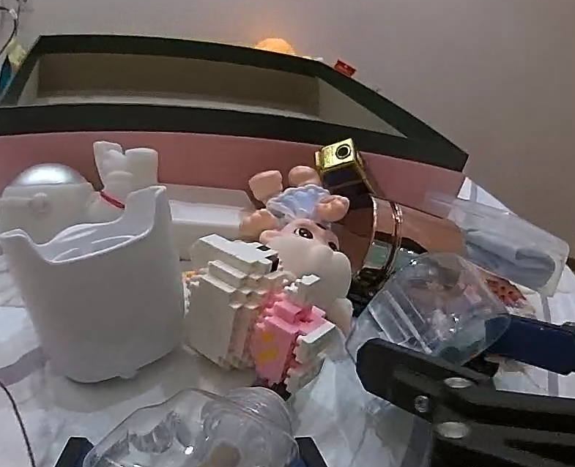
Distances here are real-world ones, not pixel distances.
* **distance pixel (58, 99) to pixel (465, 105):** 1.755 m
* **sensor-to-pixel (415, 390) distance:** 0.121 m
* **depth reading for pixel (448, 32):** 1.560 m
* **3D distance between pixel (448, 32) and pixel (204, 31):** 0.913 m
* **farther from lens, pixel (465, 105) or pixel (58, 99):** Pixel (465, 105)
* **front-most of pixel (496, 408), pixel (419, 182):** Pixel (496, 408)
